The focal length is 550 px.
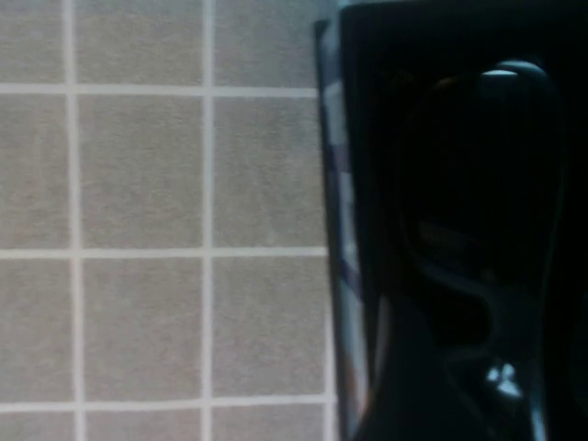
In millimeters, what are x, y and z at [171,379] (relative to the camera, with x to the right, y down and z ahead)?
(-36, 48, 175)

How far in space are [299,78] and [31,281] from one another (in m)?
0.102

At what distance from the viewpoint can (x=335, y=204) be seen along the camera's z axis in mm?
170

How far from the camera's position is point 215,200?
17.0cm

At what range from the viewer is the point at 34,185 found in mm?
166

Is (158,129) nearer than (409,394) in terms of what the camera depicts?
No

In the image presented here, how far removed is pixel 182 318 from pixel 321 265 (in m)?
0.047

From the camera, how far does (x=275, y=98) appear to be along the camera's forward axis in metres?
0.168

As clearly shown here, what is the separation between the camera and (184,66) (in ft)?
0.543

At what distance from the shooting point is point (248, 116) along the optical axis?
0.553ft

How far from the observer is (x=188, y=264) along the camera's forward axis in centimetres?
17.2

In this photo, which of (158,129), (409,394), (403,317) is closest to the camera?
(409,394)

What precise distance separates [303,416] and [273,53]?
115 mm

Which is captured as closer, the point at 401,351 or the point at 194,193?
the point at 401,351

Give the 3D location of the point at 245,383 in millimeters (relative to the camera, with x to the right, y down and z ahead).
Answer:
(-13, 50, 177)

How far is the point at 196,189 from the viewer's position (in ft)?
0.557

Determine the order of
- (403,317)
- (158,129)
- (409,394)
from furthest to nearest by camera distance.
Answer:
(158,129)
(403,317)
(409,394)

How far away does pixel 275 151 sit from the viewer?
170 millimetres

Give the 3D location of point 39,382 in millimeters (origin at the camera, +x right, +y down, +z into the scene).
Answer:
(-76, 48, 172)

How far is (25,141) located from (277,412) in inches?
4.47

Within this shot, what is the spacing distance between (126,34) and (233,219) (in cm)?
6.3
